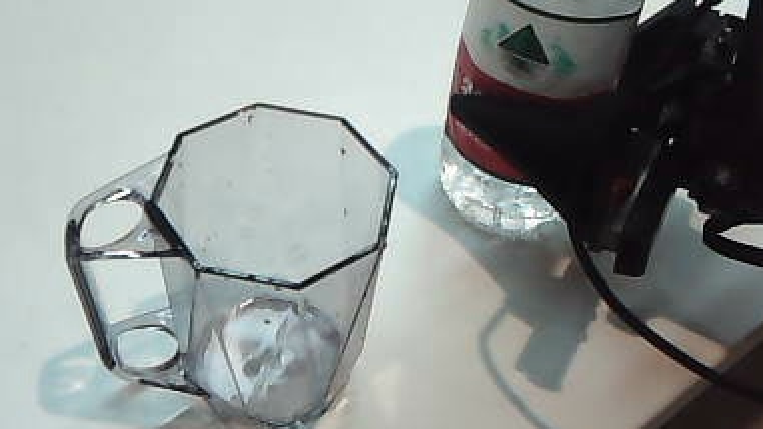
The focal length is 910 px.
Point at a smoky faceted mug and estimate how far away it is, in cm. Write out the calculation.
Pixel: (267, 199)
Endpoints: (191, 391), (254, 105)
Span in pixels = √((254 - 191)² + (391 - 105)²) = 293 px
Real span ≈ 10.8 cm
Depth = focal length × real span / span in pixels = 910 × 10.8 / 293 = 33.5 cm
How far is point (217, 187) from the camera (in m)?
0.313
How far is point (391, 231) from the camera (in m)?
0.418
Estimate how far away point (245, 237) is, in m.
0.339
